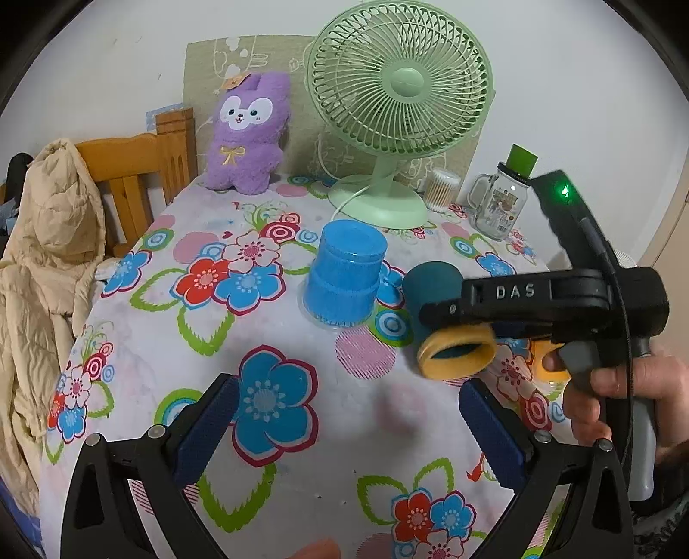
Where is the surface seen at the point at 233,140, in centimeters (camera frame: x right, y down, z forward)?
(-17.6, -24.7, 32.8)

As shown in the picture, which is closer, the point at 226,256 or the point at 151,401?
the point at 151,401

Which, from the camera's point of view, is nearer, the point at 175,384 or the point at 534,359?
the point at 175,384

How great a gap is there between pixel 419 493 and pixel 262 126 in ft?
1.584

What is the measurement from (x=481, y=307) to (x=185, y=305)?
0.248 m

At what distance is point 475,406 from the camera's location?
0.301ft

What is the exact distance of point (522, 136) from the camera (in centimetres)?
40.9

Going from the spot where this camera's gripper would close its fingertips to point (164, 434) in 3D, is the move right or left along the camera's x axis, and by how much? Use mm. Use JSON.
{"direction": "left", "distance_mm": 57}

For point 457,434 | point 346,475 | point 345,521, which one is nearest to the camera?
point 345,521

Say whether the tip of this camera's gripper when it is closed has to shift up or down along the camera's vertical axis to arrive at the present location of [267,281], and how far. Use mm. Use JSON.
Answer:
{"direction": "up", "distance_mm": 54}

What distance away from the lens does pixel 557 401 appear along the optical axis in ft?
0.708

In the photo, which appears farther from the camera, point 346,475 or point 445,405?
point 445,405

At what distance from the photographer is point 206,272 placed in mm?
259

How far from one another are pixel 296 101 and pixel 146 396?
49.1 cm

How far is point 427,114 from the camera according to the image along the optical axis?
0.234 metres

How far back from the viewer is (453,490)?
15.1 centimetres

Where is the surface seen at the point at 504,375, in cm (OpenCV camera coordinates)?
(16.4, 7.8, 23.4)

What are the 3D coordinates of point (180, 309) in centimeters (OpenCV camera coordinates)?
(-16.1, 0.9, 22.0)

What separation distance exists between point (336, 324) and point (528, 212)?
2.094 feet

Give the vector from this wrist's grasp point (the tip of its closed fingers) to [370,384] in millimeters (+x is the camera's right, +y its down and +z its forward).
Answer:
(19, 34, 77)

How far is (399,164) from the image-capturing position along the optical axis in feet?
1.570

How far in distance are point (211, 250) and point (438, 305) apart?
25.6 centimetres

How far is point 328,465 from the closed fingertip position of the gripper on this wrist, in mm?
85

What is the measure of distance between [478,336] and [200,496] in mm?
230

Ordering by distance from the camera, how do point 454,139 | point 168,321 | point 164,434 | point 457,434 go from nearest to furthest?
point 164,434, point 457,434, point 168,321, point 454,139

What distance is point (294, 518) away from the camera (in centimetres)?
12.7

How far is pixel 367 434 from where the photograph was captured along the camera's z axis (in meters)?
0.178
